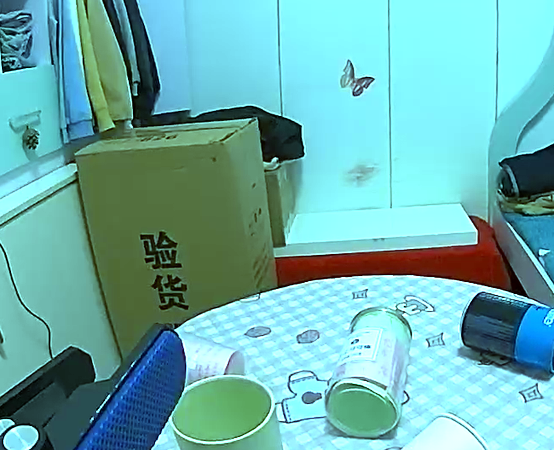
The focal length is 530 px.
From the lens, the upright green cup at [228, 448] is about 33 centimeters away.
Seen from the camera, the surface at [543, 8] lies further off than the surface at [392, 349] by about 115 centimeters.
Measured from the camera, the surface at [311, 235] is 180 centimeters away.
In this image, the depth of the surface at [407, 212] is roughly 190 centimeters.
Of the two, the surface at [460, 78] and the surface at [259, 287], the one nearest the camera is the surface at [259, 287].
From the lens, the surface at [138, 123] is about 180 centimeters away.
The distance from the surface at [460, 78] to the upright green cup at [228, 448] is 174 centimeters.
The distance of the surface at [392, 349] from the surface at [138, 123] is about 152 centimeters.
